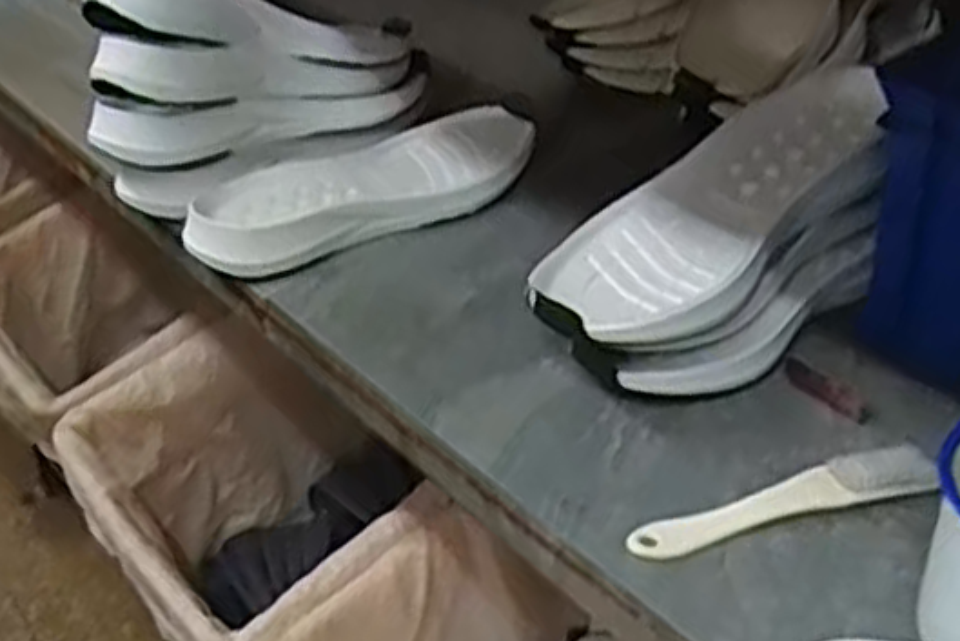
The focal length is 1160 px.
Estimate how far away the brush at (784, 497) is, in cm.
58.2
